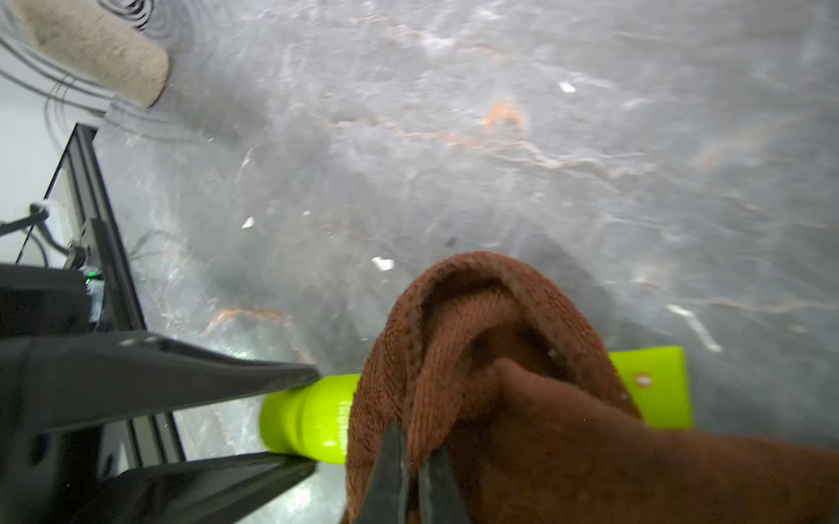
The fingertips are 30 mm off the table.
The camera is 122 mm above the table.
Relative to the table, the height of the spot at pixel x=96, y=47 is 51 mm.
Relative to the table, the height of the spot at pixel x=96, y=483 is 70 mm.
